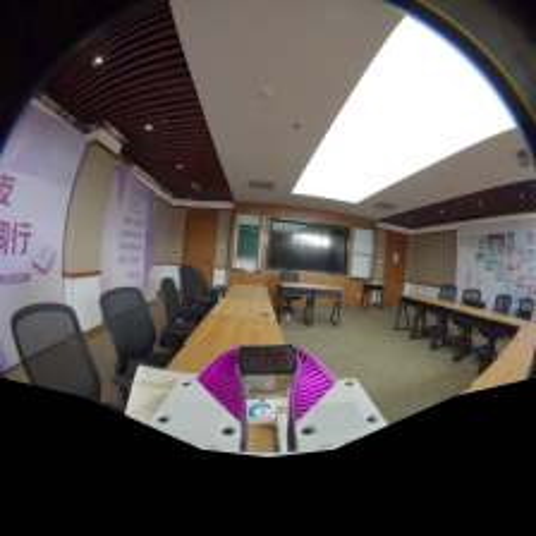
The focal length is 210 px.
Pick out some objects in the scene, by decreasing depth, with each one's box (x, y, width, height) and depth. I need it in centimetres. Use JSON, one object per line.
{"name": "wooden door", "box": [383, 230, 24, 76], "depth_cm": 586.2}
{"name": "whiteboard", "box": [352, 254, 19, 24], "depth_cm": 570.7}
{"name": "large black television screen", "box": [268, 220, 81, 55], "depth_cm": 546.5}
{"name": "green chalkboard", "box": [237, 225, 24, 33], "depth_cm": 538.5}
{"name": "wooden door", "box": [182, 211, 36, 76], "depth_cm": 531.7}
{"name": "black mesh office chair", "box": [280, 270, 24, 46], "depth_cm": 473.5}
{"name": "wooden table with black legs", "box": [278, 282, 64, 43], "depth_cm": 363.4}
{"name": "purple wall banner", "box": [100, 163, 56, 129], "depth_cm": 300.4}
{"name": "black mesh office chair", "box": [196, 270, 31, 32], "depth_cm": 283.9}
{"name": "black mesh office chair", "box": [179, 263, 36, 60], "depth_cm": 216.8}
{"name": "black mesh office chair", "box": [158, 278, 38, 76], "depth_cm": 146.3}
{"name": "black mesh office chair", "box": [100, 287, 75, 120], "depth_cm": 103.1}

